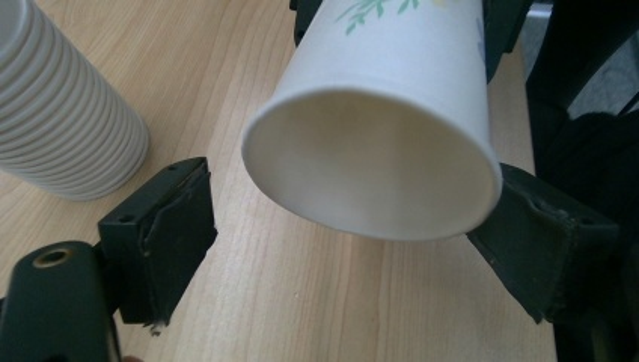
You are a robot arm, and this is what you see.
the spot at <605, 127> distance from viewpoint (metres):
0.274
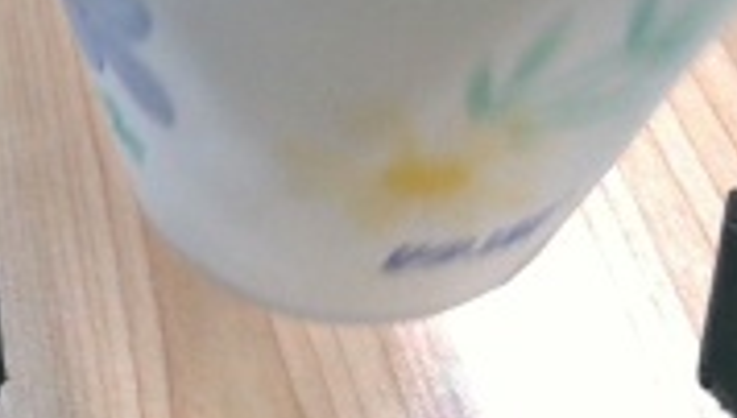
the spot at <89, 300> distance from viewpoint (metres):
0.154
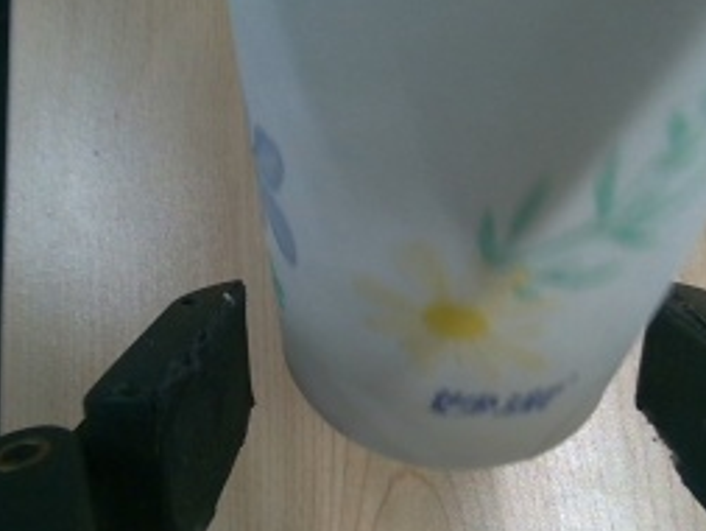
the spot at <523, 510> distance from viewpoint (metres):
0.146
